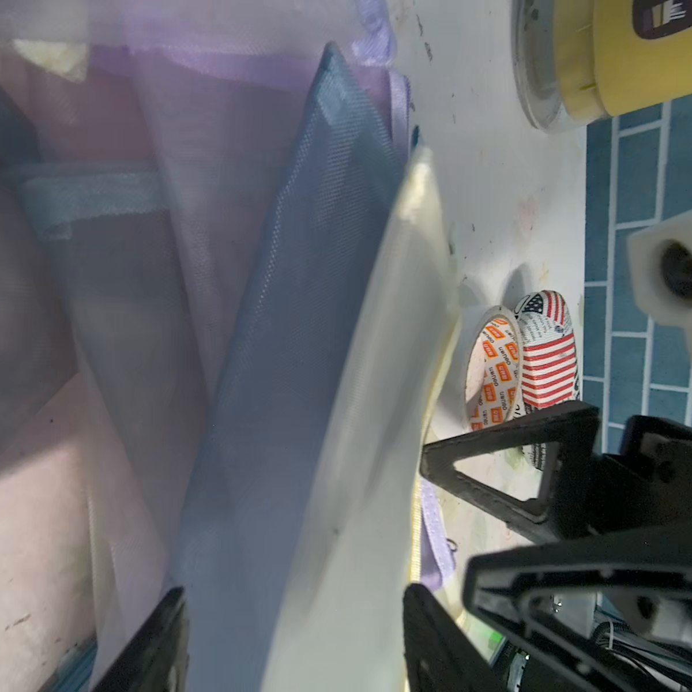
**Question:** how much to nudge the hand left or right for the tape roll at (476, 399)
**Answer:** 13.1 cm right

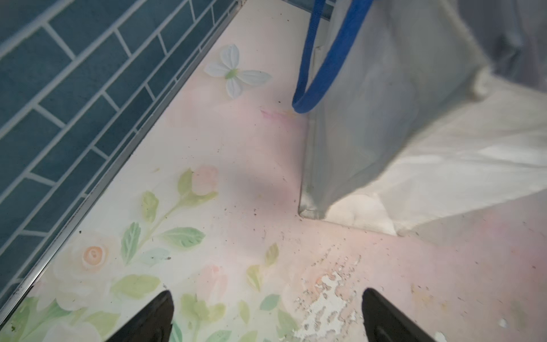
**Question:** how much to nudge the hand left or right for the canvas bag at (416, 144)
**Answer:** 7.3 cm right

